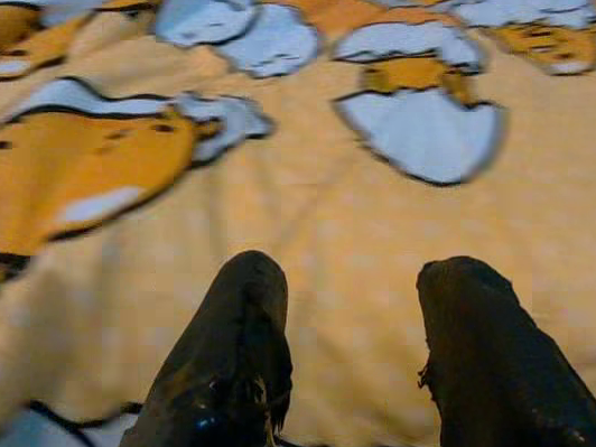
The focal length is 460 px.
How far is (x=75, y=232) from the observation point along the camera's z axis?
249mm

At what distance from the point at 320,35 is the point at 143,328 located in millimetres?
338

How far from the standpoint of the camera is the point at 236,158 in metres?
0.291

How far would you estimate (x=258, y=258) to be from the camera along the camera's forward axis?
0.094m

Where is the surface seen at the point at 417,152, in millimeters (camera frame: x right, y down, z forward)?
(83, -49, 318)

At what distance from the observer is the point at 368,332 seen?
0.740 ft

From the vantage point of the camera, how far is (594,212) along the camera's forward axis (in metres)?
0.280

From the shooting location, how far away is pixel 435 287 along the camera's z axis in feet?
0.305

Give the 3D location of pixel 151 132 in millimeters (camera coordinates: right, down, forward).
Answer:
(-93, -58, 299)

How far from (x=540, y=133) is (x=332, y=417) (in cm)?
25.8

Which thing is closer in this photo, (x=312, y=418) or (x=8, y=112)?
(x=312, y=418)

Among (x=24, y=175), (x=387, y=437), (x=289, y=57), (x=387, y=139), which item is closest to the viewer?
(x=387, y=437)

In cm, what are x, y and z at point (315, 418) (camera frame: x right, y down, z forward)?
(0.9, 9.9, 23.0)

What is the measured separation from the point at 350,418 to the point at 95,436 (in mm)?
137

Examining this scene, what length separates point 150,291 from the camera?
0.750 feet

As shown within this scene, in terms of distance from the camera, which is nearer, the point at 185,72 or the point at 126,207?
the point at 126,207

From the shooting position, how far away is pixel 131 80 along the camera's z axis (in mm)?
352

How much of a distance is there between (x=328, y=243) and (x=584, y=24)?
0.431m

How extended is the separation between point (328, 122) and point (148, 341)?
0.197 meters

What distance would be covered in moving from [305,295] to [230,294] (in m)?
0.159

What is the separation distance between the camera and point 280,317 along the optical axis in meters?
0.086

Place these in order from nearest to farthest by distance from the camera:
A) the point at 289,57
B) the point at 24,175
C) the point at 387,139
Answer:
the point at 24,175, the point at 387,139, the point at 289,57

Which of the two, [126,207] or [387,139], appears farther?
[387,139]
